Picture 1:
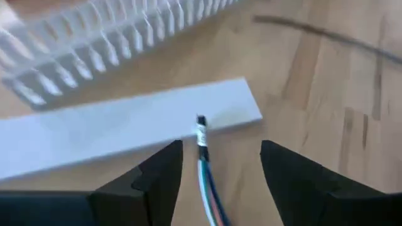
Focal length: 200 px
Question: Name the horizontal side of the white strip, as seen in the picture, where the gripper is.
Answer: Right

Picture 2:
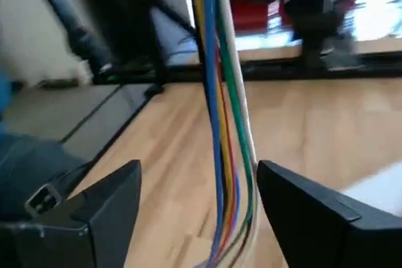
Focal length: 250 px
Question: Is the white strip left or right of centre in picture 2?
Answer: Right

